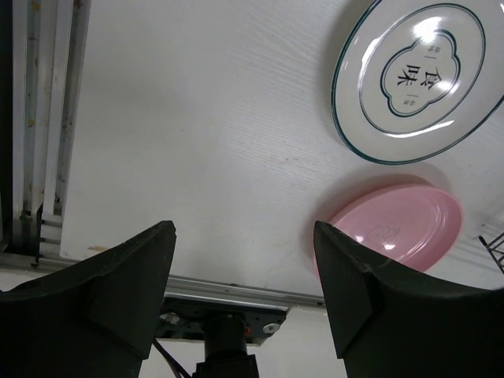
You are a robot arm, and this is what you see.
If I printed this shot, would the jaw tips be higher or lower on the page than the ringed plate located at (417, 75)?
Lower
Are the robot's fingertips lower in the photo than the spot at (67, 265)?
No
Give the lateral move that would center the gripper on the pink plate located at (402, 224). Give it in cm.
20.5 cm to the right
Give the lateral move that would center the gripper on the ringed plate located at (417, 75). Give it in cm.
15.6 cm to the right
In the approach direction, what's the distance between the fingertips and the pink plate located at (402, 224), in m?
Around 0.144 m
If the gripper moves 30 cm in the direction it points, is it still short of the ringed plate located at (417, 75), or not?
No
